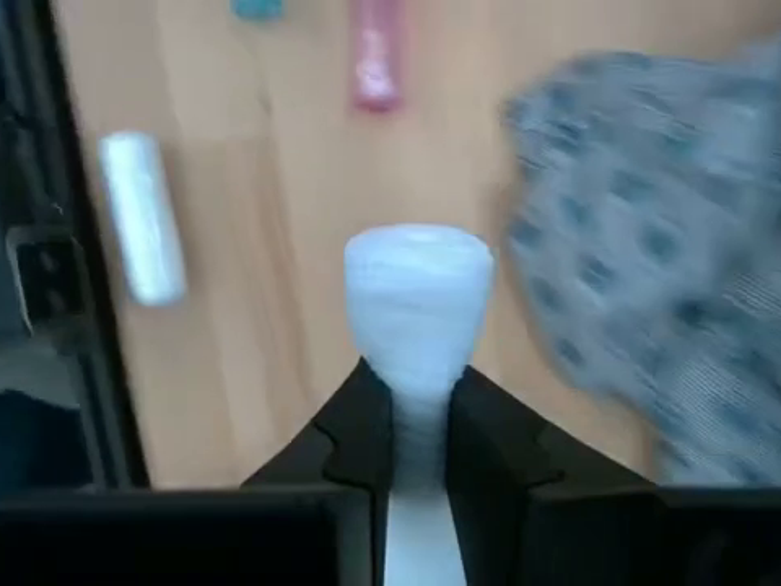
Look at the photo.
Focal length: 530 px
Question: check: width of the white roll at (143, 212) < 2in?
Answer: yes

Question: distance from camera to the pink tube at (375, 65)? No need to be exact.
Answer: About 25cm from the camera.

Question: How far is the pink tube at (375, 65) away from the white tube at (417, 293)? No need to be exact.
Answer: Roughly 19cm in a straight line.

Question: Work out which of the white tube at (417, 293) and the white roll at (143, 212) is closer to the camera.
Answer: The white tube is closest.

